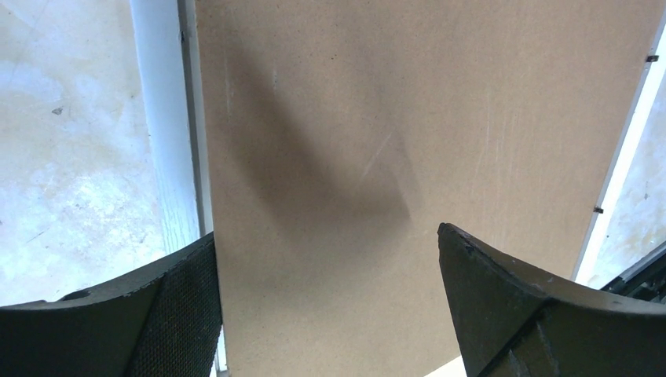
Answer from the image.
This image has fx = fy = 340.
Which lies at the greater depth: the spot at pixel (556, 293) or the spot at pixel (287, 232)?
The spot at pixel (287, 232).
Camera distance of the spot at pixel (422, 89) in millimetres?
157 millimetres.
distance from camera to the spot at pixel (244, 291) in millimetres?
134 millimetres.
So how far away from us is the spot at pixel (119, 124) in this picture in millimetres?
168 millimetres.
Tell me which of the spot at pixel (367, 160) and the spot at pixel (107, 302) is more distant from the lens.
The spot at pixel (367, 160).
